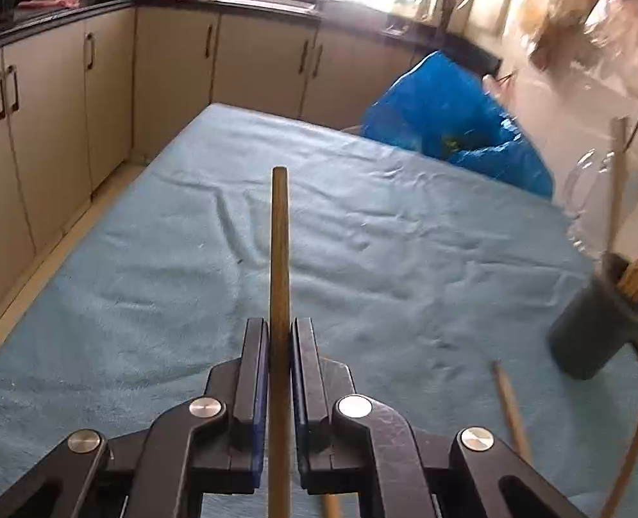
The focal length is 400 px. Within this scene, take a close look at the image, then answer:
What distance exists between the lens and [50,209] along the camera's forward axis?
1.076 metres

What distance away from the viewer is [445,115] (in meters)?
0.800

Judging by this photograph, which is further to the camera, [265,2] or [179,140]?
[265,2]

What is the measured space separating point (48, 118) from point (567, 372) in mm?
1314

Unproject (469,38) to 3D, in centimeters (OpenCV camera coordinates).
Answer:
(74.6, -102.2, 155.8)

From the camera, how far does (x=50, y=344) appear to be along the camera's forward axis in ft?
0.696

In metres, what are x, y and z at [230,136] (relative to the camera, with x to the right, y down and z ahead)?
(-0.115, -0.160, 0.490)

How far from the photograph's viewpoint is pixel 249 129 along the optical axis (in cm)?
51.7

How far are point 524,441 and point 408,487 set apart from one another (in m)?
0.254

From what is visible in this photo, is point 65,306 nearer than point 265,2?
Yes

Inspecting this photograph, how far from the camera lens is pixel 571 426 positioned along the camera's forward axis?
0.268 metres

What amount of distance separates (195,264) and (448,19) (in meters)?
1.858

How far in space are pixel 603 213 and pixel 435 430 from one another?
17.65 inches

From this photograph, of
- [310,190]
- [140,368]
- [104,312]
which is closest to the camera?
[140,368]

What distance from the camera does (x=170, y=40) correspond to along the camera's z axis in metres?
1.287

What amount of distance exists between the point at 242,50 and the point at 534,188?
1.141 meters

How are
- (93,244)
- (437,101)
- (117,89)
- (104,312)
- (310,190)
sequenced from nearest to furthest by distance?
(104,312)
(93,244)
(310,190)
(437,101)
(117,89)

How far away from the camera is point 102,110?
48.73 inches

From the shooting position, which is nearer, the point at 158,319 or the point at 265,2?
the point at 158,319

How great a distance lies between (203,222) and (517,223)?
0.422 meters

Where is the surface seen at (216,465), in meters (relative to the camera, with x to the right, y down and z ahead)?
(-0.019, 0.041, 0.068)

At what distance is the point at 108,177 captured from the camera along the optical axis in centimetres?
153.0

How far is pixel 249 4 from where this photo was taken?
122.6 centimetres
